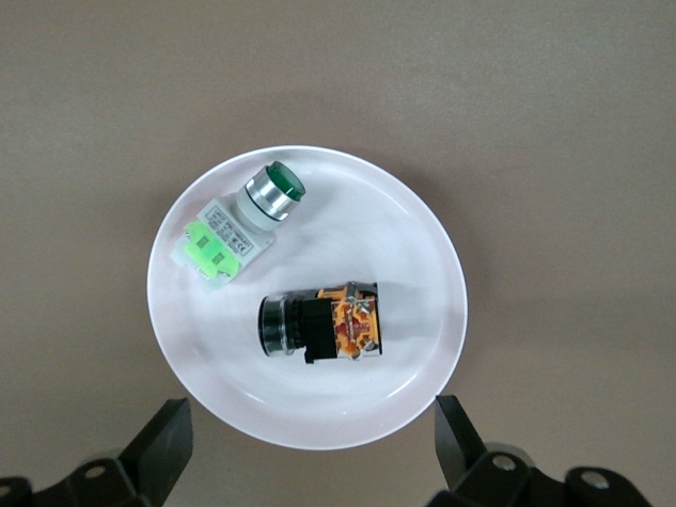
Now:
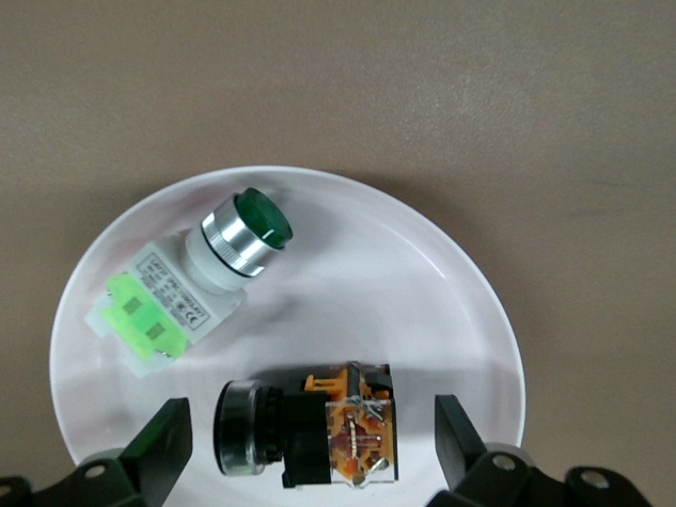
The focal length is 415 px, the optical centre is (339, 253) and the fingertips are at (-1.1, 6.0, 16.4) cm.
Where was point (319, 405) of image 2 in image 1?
[327, 305]
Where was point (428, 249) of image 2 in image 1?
[399, 198]
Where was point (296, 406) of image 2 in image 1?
[311, 306]
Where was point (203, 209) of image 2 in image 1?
[246, 177]
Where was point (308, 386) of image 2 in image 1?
[320, 295]
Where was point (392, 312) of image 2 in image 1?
[377, 245]
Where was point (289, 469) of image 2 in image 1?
[309, 349]
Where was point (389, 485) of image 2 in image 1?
[375, 358]
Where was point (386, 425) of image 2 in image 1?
[371, 315]
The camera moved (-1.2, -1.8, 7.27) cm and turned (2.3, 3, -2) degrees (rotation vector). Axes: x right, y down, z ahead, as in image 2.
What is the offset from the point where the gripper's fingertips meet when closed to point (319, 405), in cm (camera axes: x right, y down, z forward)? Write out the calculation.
Match in image 1: (327, 305)
Lens distortion: small
Corrected for the turn = (327, 305) rotated by (-2.3, -3, 2) degrees = (303, 321)
Disparity in y = 321 - 405 = -84 px
Pixels from centre = 321 - 253 = 68 px
Depth = (focal length * move down - pixels from centre * move ahead) / disparity = (415 * (-1.8) - 68 * 7.27) / (-84) = (-747 - 494.36) / (-84) = -1241.36 / (-84) = 14.8 cm
Right of the camera = (x - centre x) * depth / focal length = (319 - 339) * 14.8 / 415 = -0.7 cm
Down from the camera = (y - centre y) * depth / focal length = (405 - 253) * 14.8 / 415 = 5.4 cm
Offset = (right, down, depth) - fingertips = (-0.7, 5.4, 14.8) - (-1.1, 6.0, 16.4) = (0.4, -0.6, -1.6) cm
Between the fingers? yes
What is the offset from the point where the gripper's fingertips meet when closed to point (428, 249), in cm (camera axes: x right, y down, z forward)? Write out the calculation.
Match in image 1: (399, 198)
Lens distortion: small
Corrected for the turn = (399, 198) rotated by (-2.3, -3, 2) degrees = (378, 217)
Disparity in x = 378 - 428 = -50 px
Pixels from centre = 378 - 339 = 39 px
Depth = (focal length * move right - pixels from centre * move ahead) / disparity = (415 * (-1.2) - 39 * 7.27) / (-50) = (-498 - 283.53) / (-50) = -781.53 / (-50) = 15.6 cm
Right of the camera = (x - centre x) * depth / focal length = (428 - 339) * 15.6 / 415 = 3.3 cm
Down from the camera = (y - centre y) * depth / focal length = (249 - 253) * 15.6 / 415 = -0.2 cm
Offset = (right, down, depth) - fingertips = (3.3, -0.2, 15.6) - (-1.1, 6.0, 16.4) = (4.4, -6.2, -0.8) cm
Between the fingers? no
